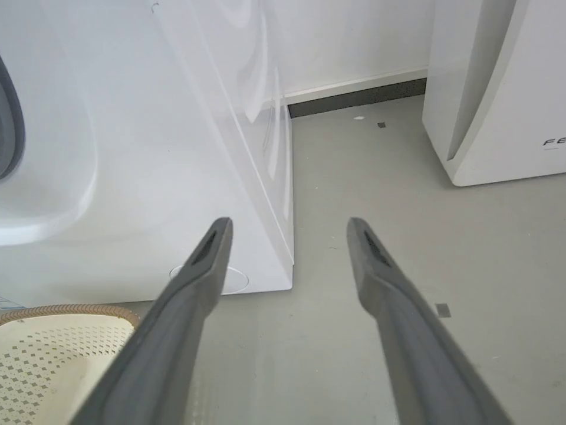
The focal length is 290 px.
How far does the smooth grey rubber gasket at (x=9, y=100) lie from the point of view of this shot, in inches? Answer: 9.0
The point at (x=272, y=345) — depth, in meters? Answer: 0.439
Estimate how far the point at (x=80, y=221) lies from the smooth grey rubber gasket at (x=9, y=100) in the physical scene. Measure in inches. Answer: 5.2
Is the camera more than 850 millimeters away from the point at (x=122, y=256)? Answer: No
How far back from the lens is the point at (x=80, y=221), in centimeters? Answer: 31.4
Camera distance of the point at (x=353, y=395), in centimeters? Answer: 37.5
